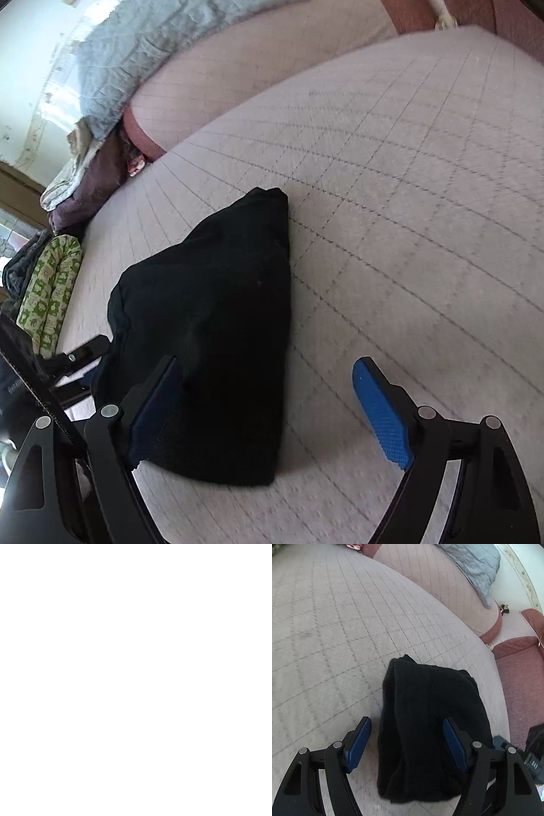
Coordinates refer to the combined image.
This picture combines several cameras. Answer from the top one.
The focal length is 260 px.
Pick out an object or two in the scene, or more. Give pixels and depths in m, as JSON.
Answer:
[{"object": "green patterned roll", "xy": [52, 288], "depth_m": 0.544}, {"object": "pants", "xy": [207, 334], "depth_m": 0.127}]

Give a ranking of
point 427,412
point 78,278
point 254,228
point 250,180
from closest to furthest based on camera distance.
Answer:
point 427,412
point 254,228
point 250,180
point 78,278

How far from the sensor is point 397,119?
0.182 m

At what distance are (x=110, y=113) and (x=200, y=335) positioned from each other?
0.747 meters

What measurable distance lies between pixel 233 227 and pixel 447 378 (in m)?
0.166

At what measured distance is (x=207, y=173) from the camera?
1.093ft

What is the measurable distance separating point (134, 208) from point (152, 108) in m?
0.276

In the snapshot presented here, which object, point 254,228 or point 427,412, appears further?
point 254,228

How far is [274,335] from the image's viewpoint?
0.143 meters

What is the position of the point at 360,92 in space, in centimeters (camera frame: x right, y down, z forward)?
(10.1, -20.6, 22.9)

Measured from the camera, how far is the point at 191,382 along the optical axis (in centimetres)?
11.6

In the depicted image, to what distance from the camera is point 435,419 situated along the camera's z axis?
61mm

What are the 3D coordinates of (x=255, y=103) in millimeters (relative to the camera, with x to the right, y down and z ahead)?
(-27, -292, 378)

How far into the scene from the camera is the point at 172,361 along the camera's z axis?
101mm

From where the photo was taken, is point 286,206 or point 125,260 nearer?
point 286,206

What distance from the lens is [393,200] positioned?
6.06 inches

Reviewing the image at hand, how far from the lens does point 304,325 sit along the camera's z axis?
0.505 feet

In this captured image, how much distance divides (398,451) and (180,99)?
664mm
